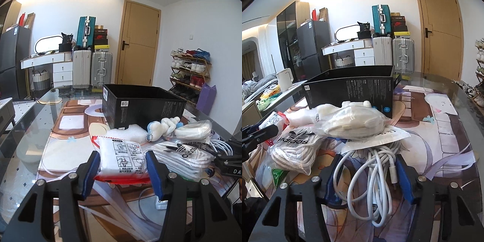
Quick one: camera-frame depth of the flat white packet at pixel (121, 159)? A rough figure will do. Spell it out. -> Four inches
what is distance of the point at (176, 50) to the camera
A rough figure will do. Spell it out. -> Fifty-seven inches
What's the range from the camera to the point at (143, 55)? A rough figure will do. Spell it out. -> Eighty-nine inches
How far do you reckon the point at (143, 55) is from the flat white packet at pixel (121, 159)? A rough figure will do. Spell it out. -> One hundred seven inches
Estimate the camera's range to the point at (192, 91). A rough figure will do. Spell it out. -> Fifty-nine inches
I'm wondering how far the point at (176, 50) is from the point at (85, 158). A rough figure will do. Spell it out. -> Seventy-nine inches
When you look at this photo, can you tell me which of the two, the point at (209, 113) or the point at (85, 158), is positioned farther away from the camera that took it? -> The point at (209, 113)
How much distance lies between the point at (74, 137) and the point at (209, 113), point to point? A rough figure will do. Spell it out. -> Seventy-one inches
